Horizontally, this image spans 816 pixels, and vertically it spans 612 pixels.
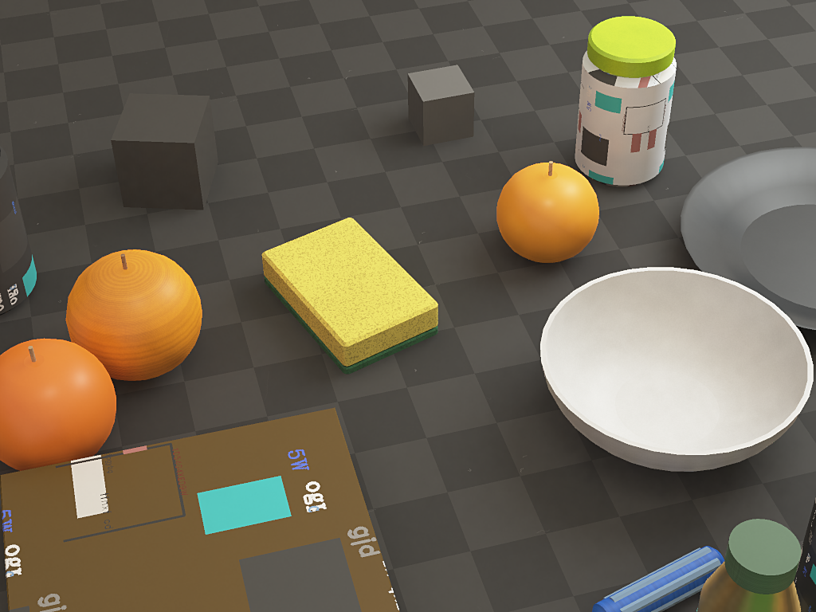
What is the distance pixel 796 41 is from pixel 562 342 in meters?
0.445

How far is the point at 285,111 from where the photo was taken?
1074mm

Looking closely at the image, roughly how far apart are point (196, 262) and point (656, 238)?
312 mm

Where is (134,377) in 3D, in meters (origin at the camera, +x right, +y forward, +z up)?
(-0.163, 0.833, -0.042)

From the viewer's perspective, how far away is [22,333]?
0.892 metres

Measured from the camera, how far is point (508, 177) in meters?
1.008

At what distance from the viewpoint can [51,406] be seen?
0.758 meters

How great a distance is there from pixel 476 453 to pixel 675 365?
14.1 centimetres

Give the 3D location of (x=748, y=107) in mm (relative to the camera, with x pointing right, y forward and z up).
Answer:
(260, 1069, 151)

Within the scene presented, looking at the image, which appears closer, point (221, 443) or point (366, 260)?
point (221, 443)

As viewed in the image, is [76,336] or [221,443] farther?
[76,336]

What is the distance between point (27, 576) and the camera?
0.709 meters

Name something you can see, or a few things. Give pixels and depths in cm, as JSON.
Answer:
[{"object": "cube", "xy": [441, 105], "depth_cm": 101.9}, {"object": "sponge", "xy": [350, 295], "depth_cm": 87.6}]

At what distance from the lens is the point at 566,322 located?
33.09 inches

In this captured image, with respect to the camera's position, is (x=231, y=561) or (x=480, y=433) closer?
(x=231, y=561)

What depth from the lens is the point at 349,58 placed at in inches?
44.48

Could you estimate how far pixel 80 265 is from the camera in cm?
94.2
